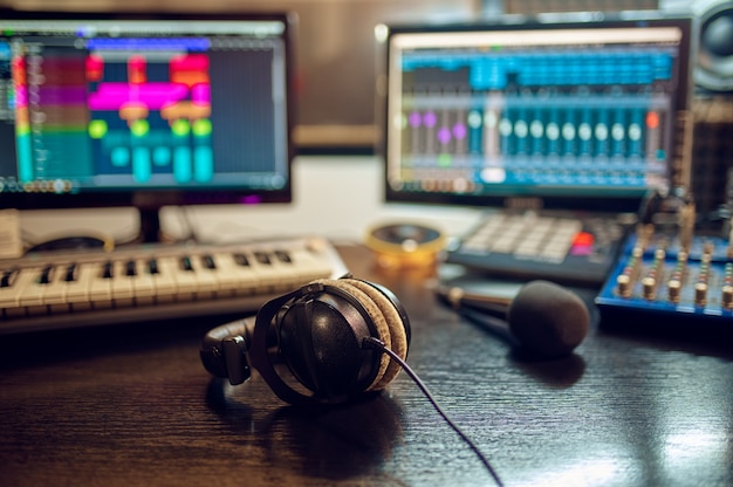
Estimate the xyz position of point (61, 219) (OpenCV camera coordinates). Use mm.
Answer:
(-594, -47, 1489)

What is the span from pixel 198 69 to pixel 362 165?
1.48ft

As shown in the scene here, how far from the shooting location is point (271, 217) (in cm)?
156

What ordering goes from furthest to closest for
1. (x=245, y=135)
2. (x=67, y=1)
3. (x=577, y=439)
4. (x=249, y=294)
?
(x=67, y=1) > (x=245, y=135) > (x=249, y=294) > (x=577, y=439)

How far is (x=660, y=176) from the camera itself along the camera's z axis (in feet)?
4.00

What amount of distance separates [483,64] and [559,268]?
0.37m

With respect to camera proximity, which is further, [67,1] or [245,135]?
[67,1]

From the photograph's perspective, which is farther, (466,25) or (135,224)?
(135,224)

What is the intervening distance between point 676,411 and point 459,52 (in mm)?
725

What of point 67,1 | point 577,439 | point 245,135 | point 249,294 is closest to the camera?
point 577,439

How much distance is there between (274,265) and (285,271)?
0.11 ft

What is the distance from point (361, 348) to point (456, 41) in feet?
2.34

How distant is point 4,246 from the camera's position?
1.16 metres

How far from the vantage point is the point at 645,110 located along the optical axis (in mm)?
1210

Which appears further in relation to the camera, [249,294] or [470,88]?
[470,88]

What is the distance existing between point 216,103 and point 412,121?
0.33 meters

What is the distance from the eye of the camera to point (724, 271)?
1.00 meters

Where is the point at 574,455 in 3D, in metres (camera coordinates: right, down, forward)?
(0.18, 0.18, 0.65)

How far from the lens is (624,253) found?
109cm

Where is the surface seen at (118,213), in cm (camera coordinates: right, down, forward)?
(-50, -6, 155)

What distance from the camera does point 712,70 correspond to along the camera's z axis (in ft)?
4.20

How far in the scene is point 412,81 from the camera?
128cm

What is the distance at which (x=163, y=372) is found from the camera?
845 millimetres
